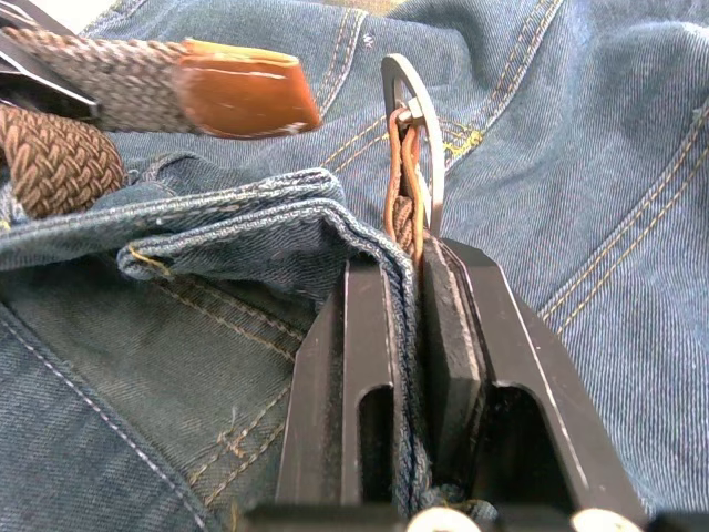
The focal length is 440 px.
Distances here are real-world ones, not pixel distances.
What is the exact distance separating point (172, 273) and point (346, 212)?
1.59 inches

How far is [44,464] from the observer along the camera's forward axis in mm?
93

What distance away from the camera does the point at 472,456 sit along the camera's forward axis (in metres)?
0.06

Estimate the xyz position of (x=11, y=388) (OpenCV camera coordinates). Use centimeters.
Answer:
(-8.3, 3.1, 10.2)

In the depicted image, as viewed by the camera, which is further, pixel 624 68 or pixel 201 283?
pixel 624 68

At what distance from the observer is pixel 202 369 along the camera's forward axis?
0.11 m

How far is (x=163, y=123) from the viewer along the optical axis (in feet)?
0.41

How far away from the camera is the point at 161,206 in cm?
8.6

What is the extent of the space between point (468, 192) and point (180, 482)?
0.13 metres

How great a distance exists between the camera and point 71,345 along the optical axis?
111 millimetres

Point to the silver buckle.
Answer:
(435, 154)

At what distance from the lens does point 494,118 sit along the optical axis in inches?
7.38

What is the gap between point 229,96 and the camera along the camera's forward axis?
0.381ft

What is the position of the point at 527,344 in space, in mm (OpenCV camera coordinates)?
(24, 12, 62)

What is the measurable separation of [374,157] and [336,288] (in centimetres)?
11.3

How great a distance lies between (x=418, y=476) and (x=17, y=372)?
10.0 cm

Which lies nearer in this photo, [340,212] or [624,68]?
[340,212]
